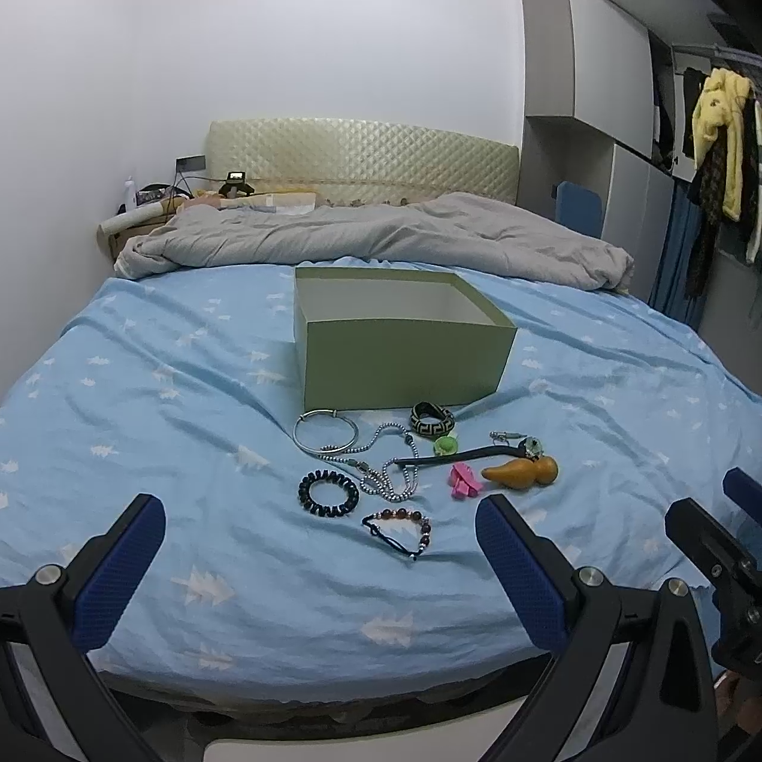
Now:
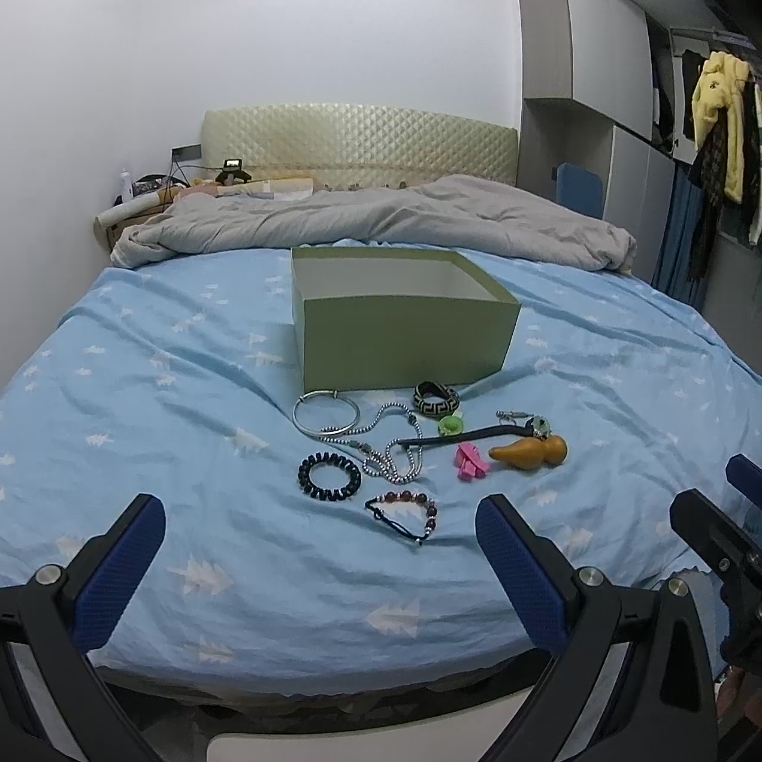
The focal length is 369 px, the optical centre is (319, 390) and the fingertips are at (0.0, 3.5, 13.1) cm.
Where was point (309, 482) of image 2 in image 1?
[309, 499]
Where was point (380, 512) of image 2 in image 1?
[377, 528]
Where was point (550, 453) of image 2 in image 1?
[542, 473]
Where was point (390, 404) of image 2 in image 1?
[387, 424]
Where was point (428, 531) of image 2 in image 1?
[421, 547]
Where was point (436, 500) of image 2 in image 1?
[430, 518]
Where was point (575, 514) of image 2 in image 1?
[563, 533]
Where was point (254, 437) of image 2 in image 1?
[256, 455]
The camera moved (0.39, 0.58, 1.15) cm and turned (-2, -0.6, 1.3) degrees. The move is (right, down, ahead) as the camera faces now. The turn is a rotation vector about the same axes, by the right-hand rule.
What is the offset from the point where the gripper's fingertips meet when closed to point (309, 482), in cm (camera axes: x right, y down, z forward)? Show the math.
In image 1: (309, 499)
Lens distortion: small
Without the rotation = (309, 499) rotated by (2, 0.6, -1.3) degrees = (315, 485)
Shift in x = 315 − 309 = 6 px, too small to triangulate
Estimated depth ≈ 28.5 cm
Right of the camera ≈ -0.8 cm
Down from the camera ≈ 7.3 cm
Offset = (right, down, depth) − fingertips = (-0.8, 7.3, 28.5) − (0.0, 3.5, 13.1) = (-0.8, 3.8, 15.4) cm
Between the fingers? no
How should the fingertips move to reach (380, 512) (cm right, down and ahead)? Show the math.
In image 1: (377, 528)
Lens distortion: small
Without the rotation = (377, 528) rotated by (2, 0.6, -1.3) degrees = (383, 512)
Shift in x = 383 − 380 = 3 px, too small to triangulate
Estimated depth ≈ 26.1 cm
Right of the camera ≈ 4.6 cm
Down from the camera ≈ 9.1 cm
Offset = (right, down, depth) − fingertips = (4.6, 9.1, 26.1) − (0.0, 3.5, 13.1) = (4.6, 5.6, 13.0) cm
Between the fingers? no
